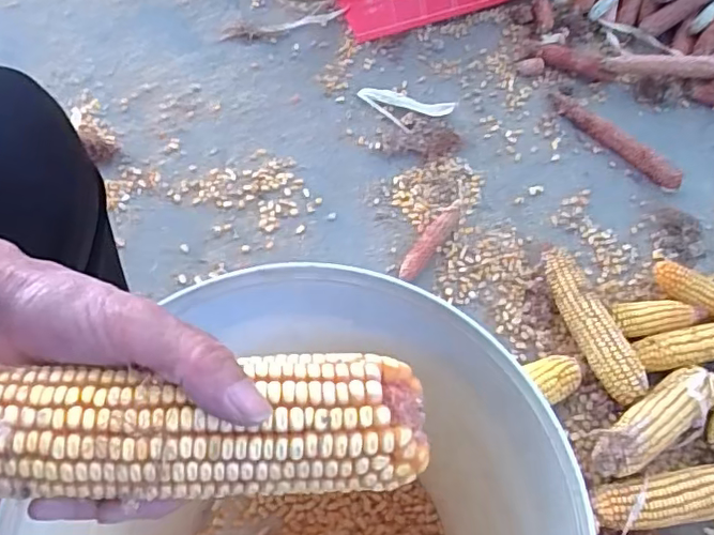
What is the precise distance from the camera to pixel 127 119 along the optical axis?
0.867m

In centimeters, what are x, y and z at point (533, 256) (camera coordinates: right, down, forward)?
(23.0, -1.5, 78.2)

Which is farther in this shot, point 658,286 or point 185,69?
point 185,69

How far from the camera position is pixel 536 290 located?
0.749 metres

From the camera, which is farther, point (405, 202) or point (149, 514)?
point (405, 202)

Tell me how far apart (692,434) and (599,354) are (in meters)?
0.130

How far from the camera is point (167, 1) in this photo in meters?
1.003

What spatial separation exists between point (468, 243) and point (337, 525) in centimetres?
38.3

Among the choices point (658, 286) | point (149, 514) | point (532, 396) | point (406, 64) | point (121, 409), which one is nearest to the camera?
point (121, 409)

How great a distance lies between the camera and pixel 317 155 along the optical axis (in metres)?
0.852

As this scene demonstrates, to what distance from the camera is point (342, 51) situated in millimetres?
951

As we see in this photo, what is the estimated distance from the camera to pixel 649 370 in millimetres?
696

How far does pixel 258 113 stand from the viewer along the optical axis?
894mm

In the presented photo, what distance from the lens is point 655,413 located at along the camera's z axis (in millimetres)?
637

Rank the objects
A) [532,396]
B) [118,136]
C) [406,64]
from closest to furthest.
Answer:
[532,396] < [118,136] < [406,64]

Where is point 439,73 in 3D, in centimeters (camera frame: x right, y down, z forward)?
(13.0, -30.5, 94.3)

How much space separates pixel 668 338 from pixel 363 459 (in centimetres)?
61.0

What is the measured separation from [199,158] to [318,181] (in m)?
0.171

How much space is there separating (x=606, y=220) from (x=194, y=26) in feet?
2.292

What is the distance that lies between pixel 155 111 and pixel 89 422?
75.6 centimetres

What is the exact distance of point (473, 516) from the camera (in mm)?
509

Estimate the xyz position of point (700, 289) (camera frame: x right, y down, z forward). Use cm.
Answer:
(41.7, 2.7, 72.9)

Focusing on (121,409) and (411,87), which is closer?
(121,409)
